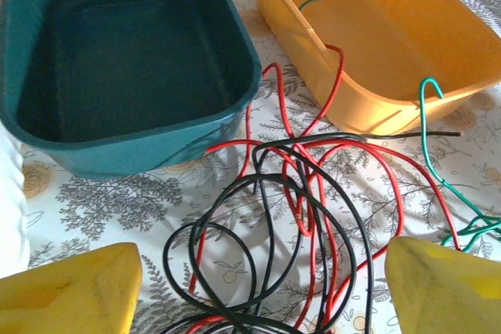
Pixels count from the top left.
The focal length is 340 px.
left/right shift for the orange-yellow plastic tub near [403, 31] (cm; positive means right): 15.8
remaining gripper advance to the orange-yellow plastic tub (cm): 30.7
